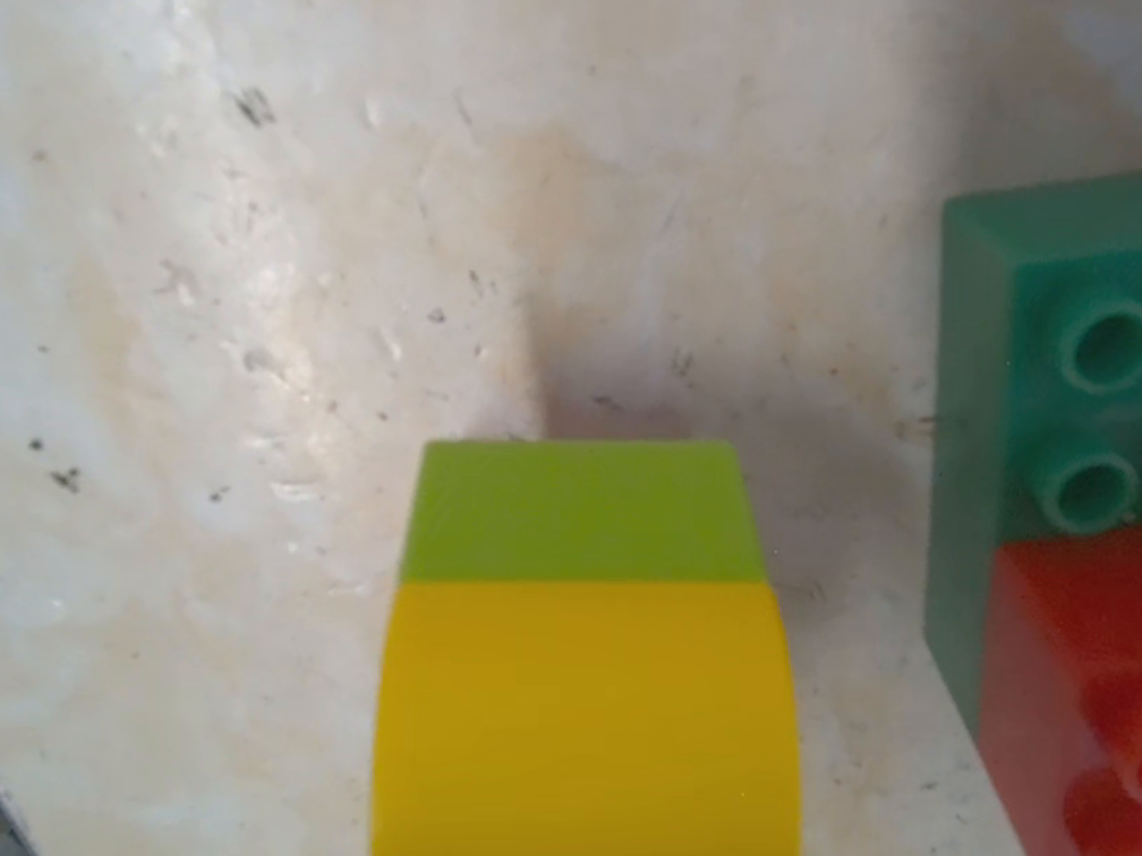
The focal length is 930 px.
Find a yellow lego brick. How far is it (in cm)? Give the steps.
Location: (582, 723)
Edge pixels: (372, 855), (798, 855)
Apparent size = 798 - 372 = 426 px
True size: about 3.3 cm
Depth = focal length * true size / apparent size = 930 * 3.3 / 426 = 7.2 cm
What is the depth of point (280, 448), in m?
0.122
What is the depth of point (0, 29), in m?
0.100
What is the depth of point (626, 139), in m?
0.106
